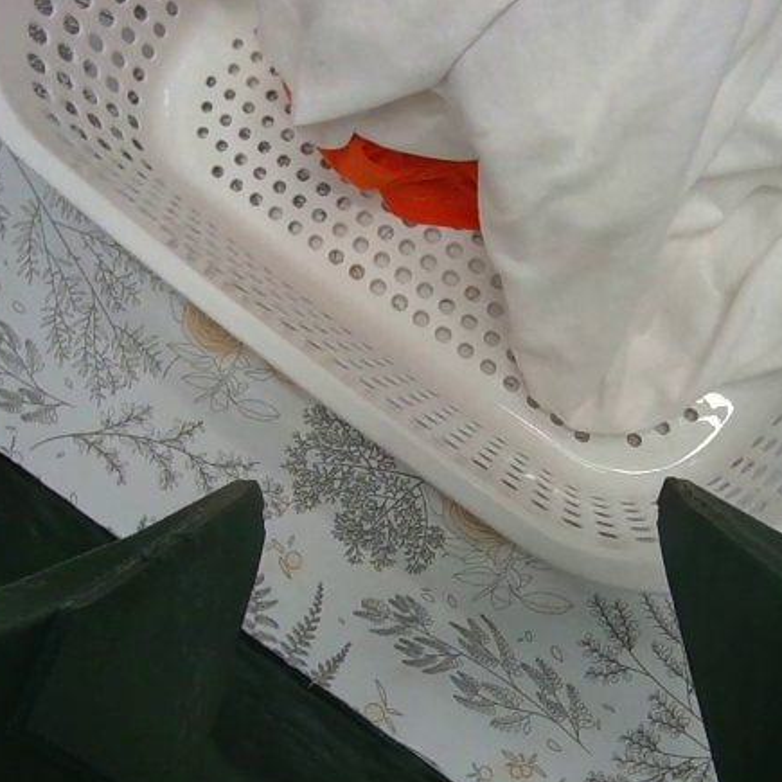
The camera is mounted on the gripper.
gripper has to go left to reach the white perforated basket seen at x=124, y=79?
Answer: yes
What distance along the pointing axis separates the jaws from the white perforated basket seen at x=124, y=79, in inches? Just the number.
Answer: 8.9
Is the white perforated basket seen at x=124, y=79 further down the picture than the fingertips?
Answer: no
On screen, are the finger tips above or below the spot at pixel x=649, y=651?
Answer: above
